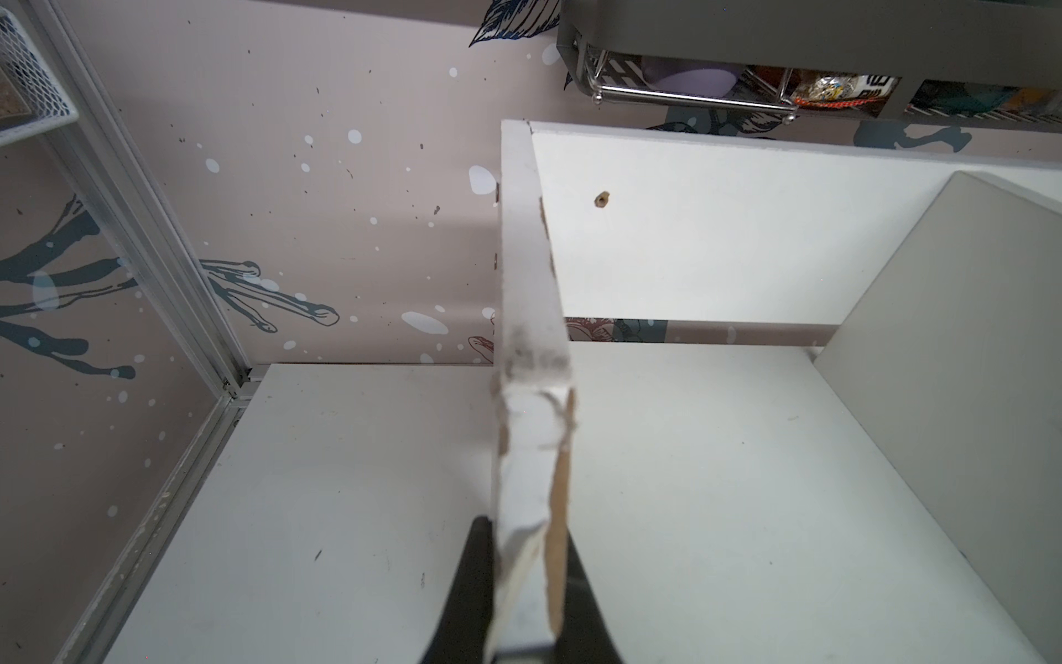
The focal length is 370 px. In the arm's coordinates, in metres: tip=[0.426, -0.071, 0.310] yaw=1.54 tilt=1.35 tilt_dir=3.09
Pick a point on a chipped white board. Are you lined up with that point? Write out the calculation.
Chipped white board: at (739, 229)
Spot straight below the gripper: (525, 535)
Error right in the image ≈ 0.088 m
Error up in the image ≈ 0.104 m
Image right, in the arm's axes = (cos(yaw), sin(yaw)) = (cos(1.54), sin(1.54)) = (0.031, 1.000)
Image up, in the arm's axes = (-sin(yaw), cos(yaw)) = (-1.000, 0.031)
Move = error right × image right + error up × image up = 0.088 × (0.031, 1.000) + 0.104 × (-1.000, 0.031) = (-0.101, 0.091) m
Goal = tip + move = (0.426, -0.071) + (-0.101, 0.091) = (0.325, 0.020) m
Length of the move = √((-0.101)² + 0.091²) = 0.136 m
Lined up (within 0.02 m)? 0.136 ≥ 0.02, so no
